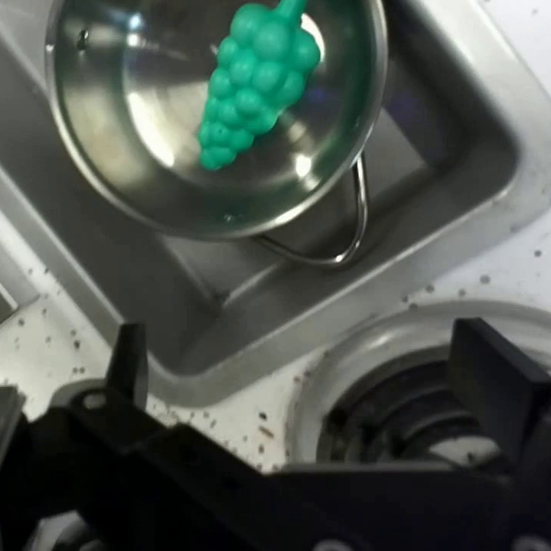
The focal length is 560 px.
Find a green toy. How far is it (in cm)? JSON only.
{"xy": [269, 54], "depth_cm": 21.5}
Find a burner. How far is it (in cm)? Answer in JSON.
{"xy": [399, 419], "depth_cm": 20.9}
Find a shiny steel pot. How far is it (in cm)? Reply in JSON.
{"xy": [130, 47], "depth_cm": 24.1}
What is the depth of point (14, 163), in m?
0.252
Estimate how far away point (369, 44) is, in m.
0.195
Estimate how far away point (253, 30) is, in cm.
21.5
